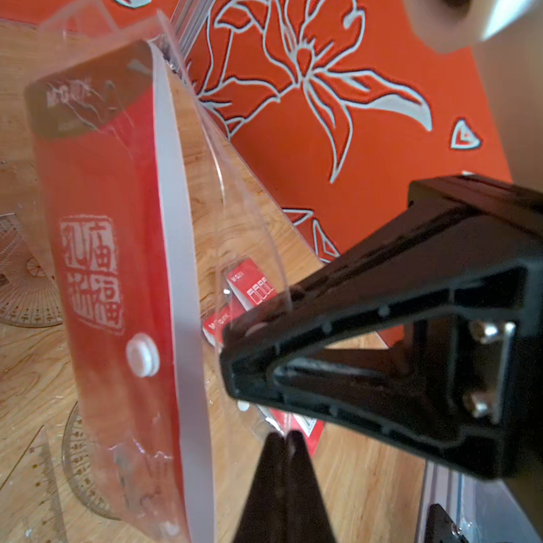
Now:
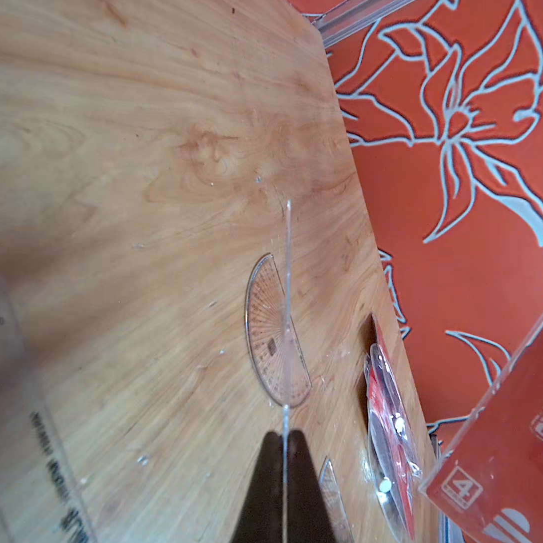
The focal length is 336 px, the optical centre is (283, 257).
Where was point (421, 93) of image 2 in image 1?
[265, 51]
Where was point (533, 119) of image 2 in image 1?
[360, 17]
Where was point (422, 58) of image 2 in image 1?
[252, 22]
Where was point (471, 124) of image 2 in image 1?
[315, 53]
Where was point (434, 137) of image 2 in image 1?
[293, 83]
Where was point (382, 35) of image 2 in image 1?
[217, 24]
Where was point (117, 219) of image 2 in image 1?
out of view
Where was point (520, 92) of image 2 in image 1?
[338, 0]
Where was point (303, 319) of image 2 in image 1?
hidden
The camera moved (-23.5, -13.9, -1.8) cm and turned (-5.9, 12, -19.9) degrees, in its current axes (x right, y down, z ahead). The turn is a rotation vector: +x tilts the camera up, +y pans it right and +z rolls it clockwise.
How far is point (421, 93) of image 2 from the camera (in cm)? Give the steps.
Match in image 1: (265, 51)
Lens distortion: small, but non-square pixels can throw off triangulation
Depth ≈ 52.5 cm
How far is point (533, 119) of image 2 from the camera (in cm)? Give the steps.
Match in image 1: (360, 17)
Lens distortion: small, but non-square pixels can throw off triangulation
Depth ≈ 47.9 cm
